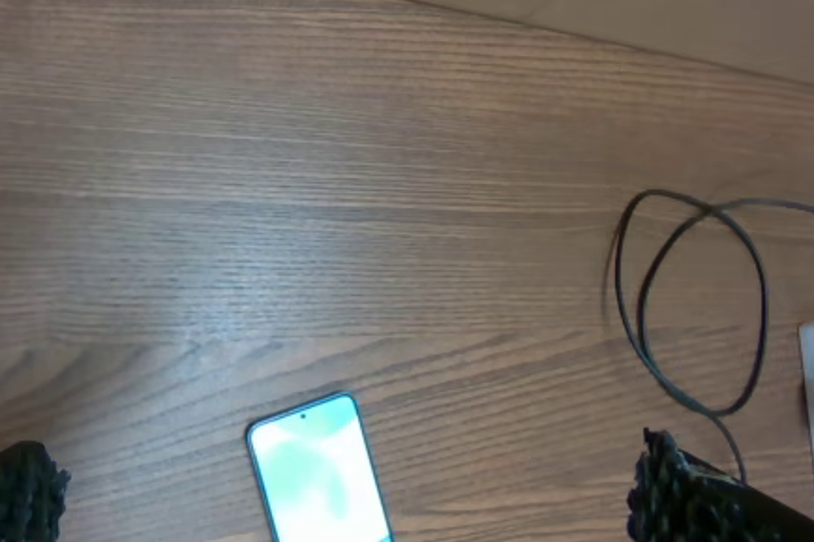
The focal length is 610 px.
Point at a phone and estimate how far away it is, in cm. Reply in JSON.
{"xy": [306, 443], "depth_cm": 39.0}
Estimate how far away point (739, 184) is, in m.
0.601
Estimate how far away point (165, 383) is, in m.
0.370
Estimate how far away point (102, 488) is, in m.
0.351
